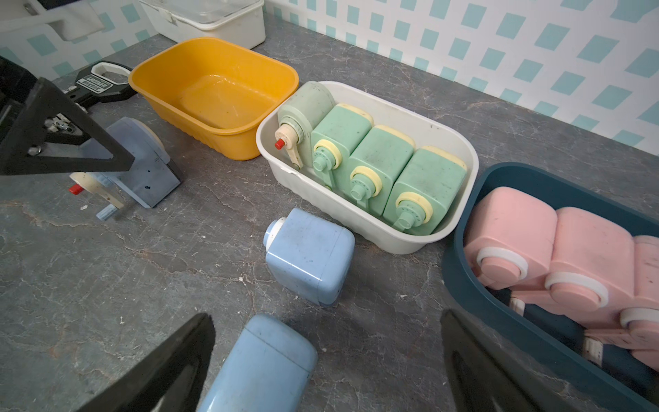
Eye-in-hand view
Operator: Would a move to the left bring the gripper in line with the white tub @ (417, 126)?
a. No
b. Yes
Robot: a.
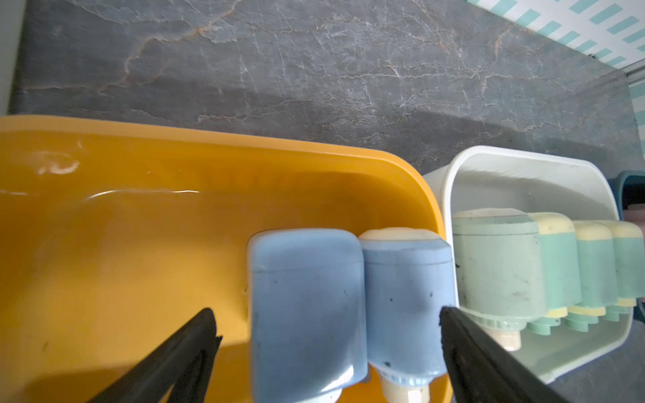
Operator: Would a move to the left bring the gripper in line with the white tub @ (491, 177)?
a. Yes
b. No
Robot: b.
